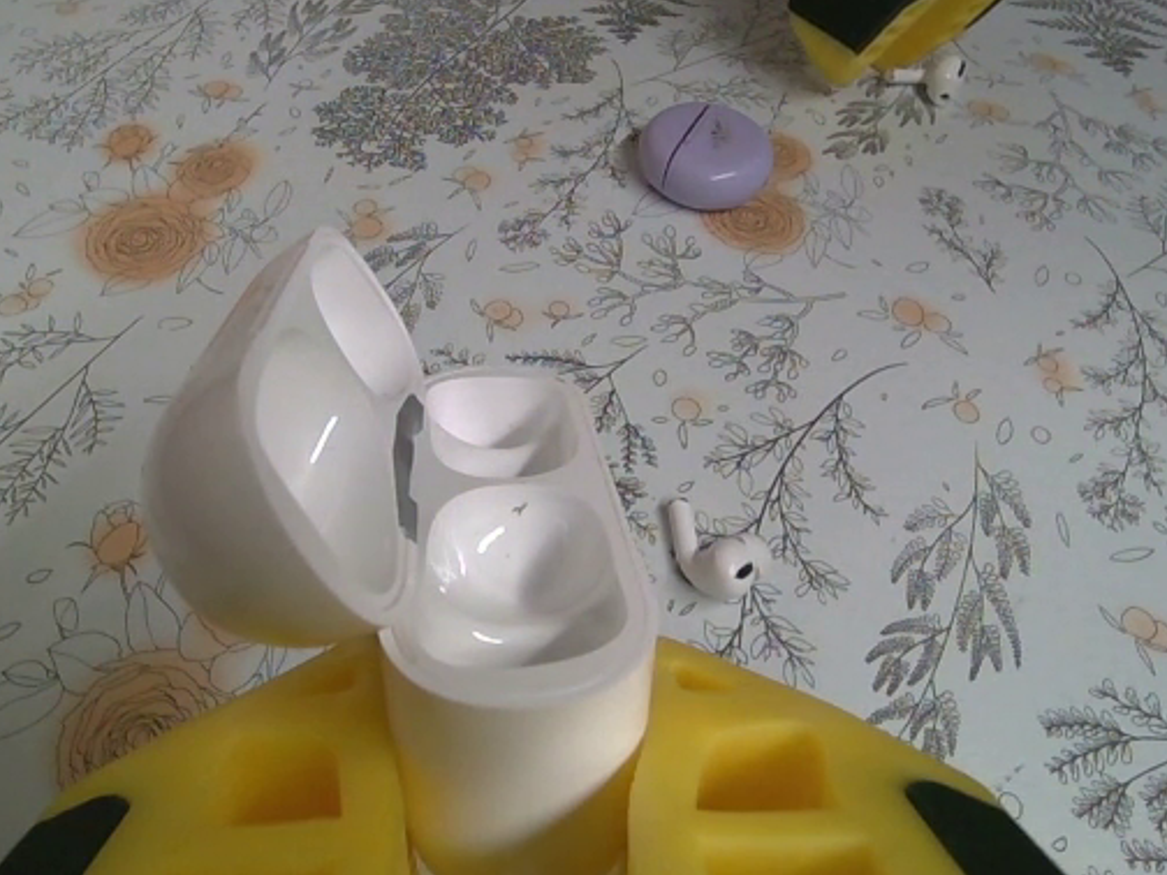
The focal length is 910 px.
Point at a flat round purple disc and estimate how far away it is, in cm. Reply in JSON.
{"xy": [707, 153], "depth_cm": 32.6}
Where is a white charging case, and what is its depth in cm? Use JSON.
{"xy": [515, 612], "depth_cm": 7.3}
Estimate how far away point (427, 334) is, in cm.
29.3
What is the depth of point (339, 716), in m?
0.072
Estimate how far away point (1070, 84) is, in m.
0.403
